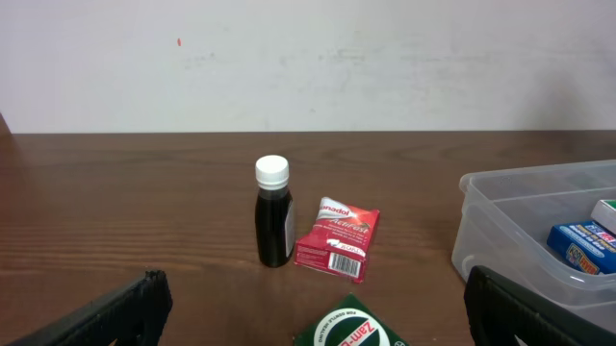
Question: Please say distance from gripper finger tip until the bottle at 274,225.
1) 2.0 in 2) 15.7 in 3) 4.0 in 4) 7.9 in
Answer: 4

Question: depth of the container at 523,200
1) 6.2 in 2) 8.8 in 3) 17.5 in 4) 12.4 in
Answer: 4

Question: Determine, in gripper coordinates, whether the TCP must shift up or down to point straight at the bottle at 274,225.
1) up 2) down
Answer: 2

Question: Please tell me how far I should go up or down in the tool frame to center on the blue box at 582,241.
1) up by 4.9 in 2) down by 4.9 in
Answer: 2

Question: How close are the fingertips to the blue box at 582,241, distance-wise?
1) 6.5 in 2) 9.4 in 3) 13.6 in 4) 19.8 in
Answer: 3

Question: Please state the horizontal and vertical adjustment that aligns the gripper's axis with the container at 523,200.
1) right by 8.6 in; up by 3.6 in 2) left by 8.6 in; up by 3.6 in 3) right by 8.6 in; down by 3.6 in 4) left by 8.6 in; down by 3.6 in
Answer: 3

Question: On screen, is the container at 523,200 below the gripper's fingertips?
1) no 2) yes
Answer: 1

